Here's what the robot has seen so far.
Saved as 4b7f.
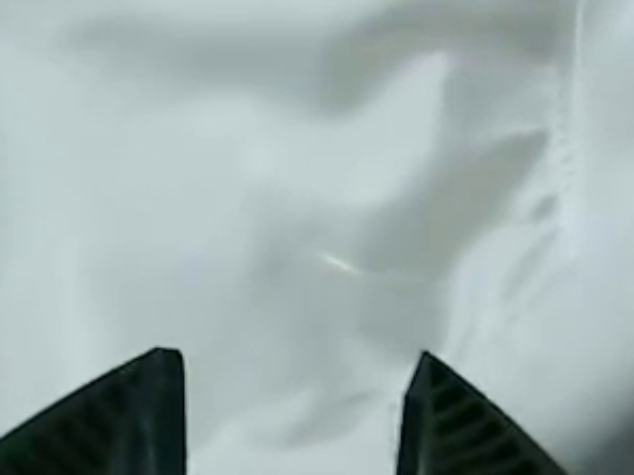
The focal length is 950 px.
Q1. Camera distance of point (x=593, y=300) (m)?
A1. Around 0.230 metres.

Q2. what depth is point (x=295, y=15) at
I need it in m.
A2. Around 0.198 metres.

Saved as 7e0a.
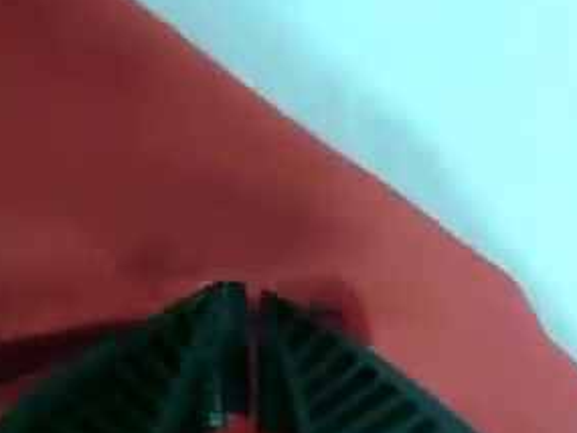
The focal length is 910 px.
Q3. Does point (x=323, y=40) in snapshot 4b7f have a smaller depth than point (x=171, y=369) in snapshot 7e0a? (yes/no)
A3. No.

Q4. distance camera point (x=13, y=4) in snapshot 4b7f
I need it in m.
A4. Around 0.184 metres.

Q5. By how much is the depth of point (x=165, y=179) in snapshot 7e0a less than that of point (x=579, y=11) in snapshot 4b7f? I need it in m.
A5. 0.074 metres.

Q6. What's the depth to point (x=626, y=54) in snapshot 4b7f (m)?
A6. Around 0.218 metres.

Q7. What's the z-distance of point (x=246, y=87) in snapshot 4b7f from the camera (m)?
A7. Around 0.199 metres.

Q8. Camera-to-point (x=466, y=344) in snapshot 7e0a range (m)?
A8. Around 0.148 metres.

